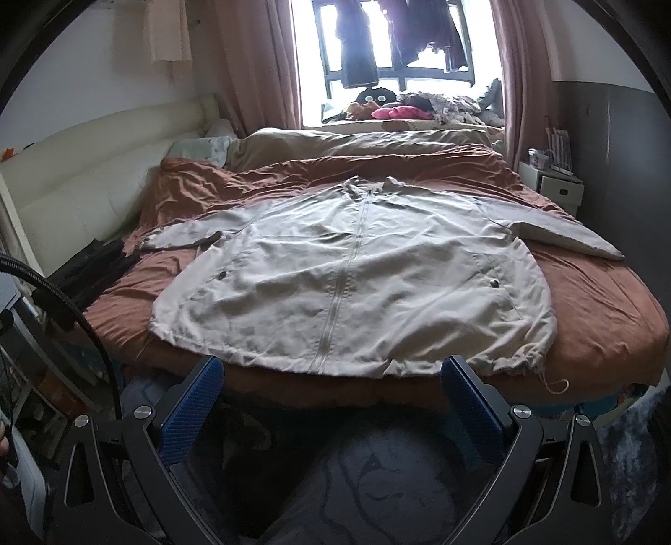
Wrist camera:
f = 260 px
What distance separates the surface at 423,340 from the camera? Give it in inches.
11
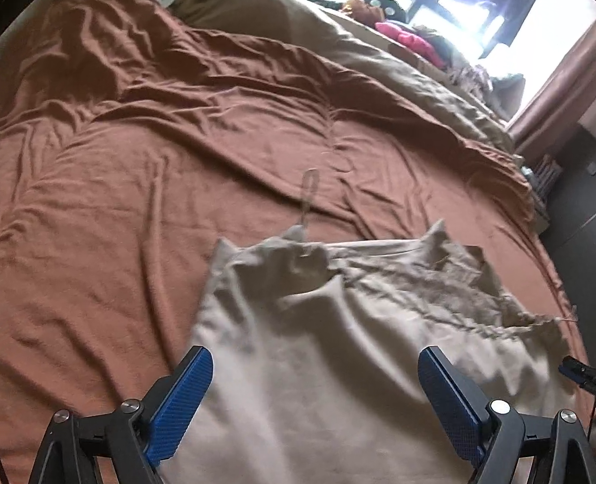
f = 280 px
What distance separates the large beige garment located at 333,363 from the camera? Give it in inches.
8
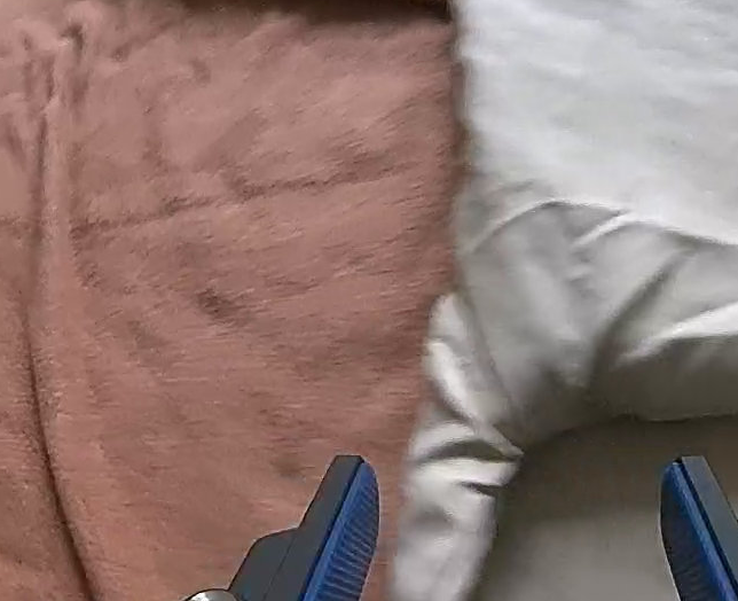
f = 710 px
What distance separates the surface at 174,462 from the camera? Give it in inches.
6
